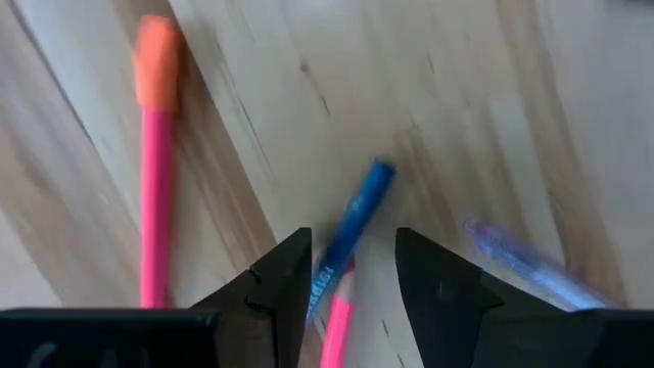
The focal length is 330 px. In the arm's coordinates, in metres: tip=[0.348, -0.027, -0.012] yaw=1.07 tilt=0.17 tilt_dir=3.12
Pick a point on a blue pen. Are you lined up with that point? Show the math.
Blue pen: at (364, 202)
Going straight down, the gripper lands at: (359, 245)
Gap right in the image ≈ 0.001 m
Gap up in the image ≈ 0.014 m
Image right, in the arm's axes = (cos(yaw), sin(yaw)) = (cos(1.07), sin(1.07)) = (0.480, 0.877)
Image up, in the arm's axes = (-sin(yaw), cos(yaw)) = (-0.877, 0.480)
Move = gap right × image right + gap up × image up = 0.001 × (0.480, 0.877) + 0.014 × (-0.877, 0.480) = (-0.012, 0.008) m
Target = tip + move = (0.348, -0.027) + (-0.012, 0.008) = (0.336, -0.019) m
Length of the move = √((-0.012)² + 0.008²) = 0.014 m
Lined up (within 0.02 m)? 0.014 < 0.02, so yes
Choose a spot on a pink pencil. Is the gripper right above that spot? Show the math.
Pink pencil: at (334, 343)
Going straight down, the gripper lands at: (359, 245)
Gap right in the image ≈ -0.009 m
Gap up in the image ≈ -0.038 m
Image right, in the arm's axes = (cos(yaw), sin(yaw)) = (cos(1.07), sin(1.07)) = (0.480, 0.877)
Image up, in the arm's axes = (-sin(yaw), cos(yaw)) = (-0.877, 0.480)
Move = gap right × image right + gap up × image up = -0.009 × (0.480, 0.877) + (-0.038) × (-0.877, 0.480) = (0.029, -0.026) m
Target = tip + move = (0.348, -0.027) + (0.029, -0.026) = (0.377, -0.053) m
Length of the move = √(0.029² + (-0.026)²) = 0.039 m
Lined up (within 0.02 m)? 0.039 ≥ 0.02, so no
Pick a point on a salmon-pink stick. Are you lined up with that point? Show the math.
Salmon-pink stick: at (157, 42)
Going straight down, the gripper lands at: (359, 245)
Gap right in the image ≈ -0.060 m
Gap up in the image ≈ 0.063 m
Image right, in the arm's axes = (cos(yaw), sin(yaw)) = (cos(1.07), sin(1.07)) = (0.480, 0.877)
Image up, in the arm's axes = (-sin(yaw), cos(yaw)) = (-0.877, 0.480)
Move = gap right × image right + gap up × image up = -0.060 × (0.480, 0.877) + 0.063 × (-0.877, 0.480) = (-0.084, -0.022) m
Target = tip + move = (0.348, -0.027) + (-0.084, -0.022) = (0.264, -0.049) m
Length of the move = √((-0.084)² + (-0.022)²) = 0.087 m
Lined up (within 0.02 m)? 0.087 ≥ 0.02, so no
